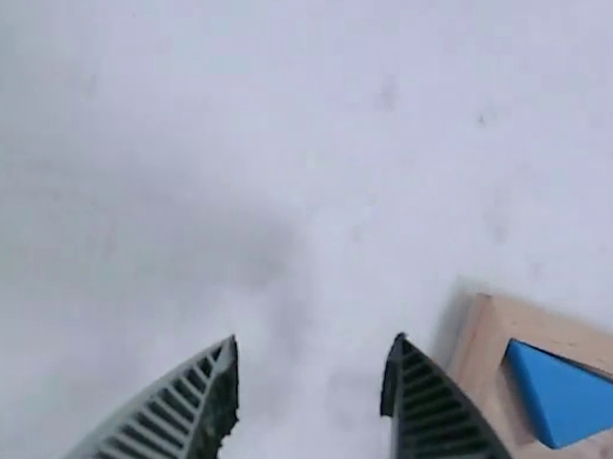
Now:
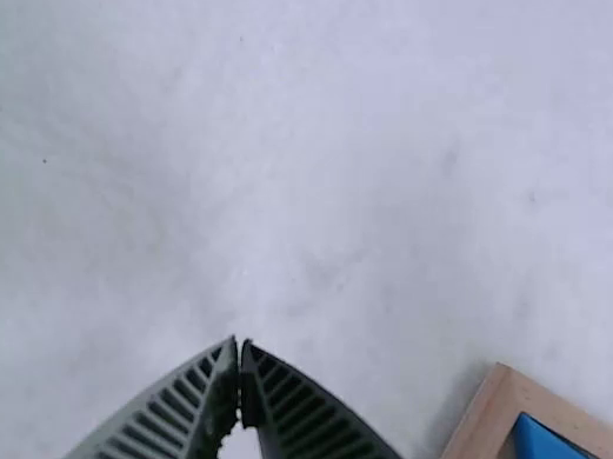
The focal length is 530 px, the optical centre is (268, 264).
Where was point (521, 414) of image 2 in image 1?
[511, 341]
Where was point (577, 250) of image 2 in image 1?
[545, 161]
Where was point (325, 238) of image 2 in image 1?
[279, 201]
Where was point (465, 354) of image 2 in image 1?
[444, 290]
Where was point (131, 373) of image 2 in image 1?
[114, 368]
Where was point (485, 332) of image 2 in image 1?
[461, 264]
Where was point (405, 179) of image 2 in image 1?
[350, 125]
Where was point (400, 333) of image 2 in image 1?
[374, 281]
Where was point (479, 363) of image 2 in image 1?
[461, 296]
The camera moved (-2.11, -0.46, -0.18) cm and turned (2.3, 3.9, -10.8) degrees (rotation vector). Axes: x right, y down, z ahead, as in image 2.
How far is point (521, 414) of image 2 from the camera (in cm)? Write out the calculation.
In image 1: (511, 341)
Lens distortion: small
With the camera's turn undone = (511, 341) rotated by (-2.3, -3.9, 10.8) degrees = (450, 400)
Disparity in x = 450 − 521 = -71 px
Pixels from centre = 450 − 268 = 182 px
Depth = (focal length × move right − pixels from centre × move ahead) ÷ disparity = (530 × (-2.11) − 182 × (-0.18)) ÷ (-71) = (-1118.3 − (-32.76)) ÷ (-71) = -1085.54 ÷ (-71) = 15.3 cm
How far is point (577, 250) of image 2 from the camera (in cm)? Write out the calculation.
In image 1: (545, 161)
Lens distortion: small
With the camera's turn undone = (545, 161) rotated by (-2.3, -3.9, 10.8) degrees = (511, 234)
Disparity in x = 511 − 577 = -66 px
Pixels from centre = 511 − 268 = 243 px
Depth = (focal length × move right − pixels from centre × move ahead) ÷ disparity = (530 × (-2.11) − 243 × (-0.18)) ÷ (-66) = (-1118.3 − (-43.74)) ÷ (-66) = -1074.56 ÷ (-66) = 16.3 cm
